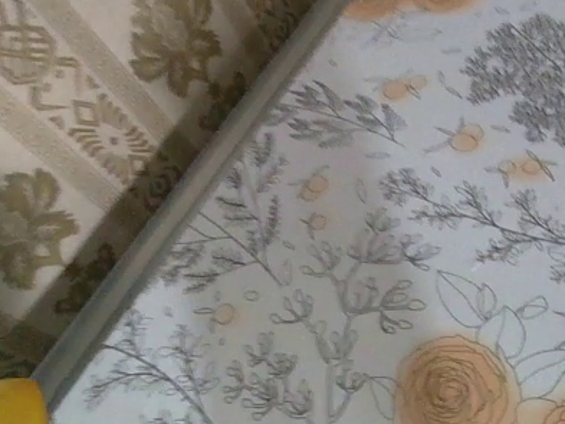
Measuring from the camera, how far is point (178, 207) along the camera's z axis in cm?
29.3

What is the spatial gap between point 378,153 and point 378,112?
0.078 feet

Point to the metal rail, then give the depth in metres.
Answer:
(236, 125), 0.312 metres

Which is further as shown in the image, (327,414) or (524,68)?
(524,68)

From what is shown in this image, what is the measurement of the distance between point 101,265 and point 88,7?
0.478 ft

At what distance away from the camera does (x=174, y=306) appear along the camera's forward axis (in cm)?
24.8

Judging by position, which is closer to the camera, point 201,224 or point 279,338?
point 279,338

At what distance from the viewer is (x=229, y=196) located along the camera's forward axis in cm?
26.9

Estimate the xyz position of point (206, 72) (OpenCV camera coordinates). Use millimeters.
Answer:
(-48, -88, 356)

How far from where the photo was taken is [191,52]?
34.3cm

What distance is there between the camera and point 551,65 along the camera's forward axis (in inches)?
9.23

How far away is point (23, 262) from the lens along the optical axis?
304 mm

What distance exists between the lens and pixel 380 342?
20.2 centimetres

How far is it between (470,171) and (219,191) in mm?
119

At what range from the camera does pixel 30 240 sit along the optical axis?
0.303 metres

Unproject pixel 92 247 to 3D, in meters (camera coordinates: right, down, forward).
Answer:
(-0.110, 0.021, 0.332)

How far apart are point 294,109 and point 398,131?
0.060 metres

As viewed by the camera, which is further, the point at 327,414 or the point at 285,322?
the point at 285,322
